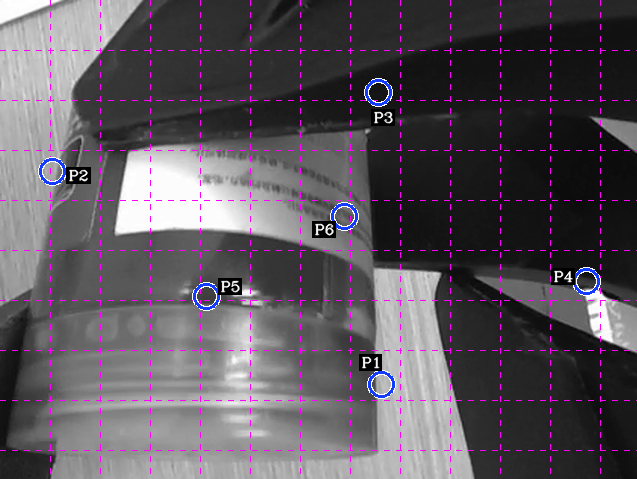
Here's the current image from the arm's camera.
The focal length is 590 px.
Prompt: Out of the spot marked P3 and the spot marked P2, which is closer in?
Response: The spot marked P3 is nearer the lens.

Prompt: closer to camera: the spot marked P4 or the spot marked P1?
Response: Should be the spot marked P4.

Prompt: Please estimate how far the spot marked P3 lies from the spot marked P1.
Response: Straight line: 12.5 inches.

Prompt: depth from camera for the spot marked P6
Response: The camera is 4.0 inches from the spot marked P6.

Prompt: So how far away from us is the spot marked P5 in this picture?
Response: Close to 3.3 inches.

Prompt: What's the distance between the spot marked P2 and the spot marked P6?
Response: I get 8.9 inches.

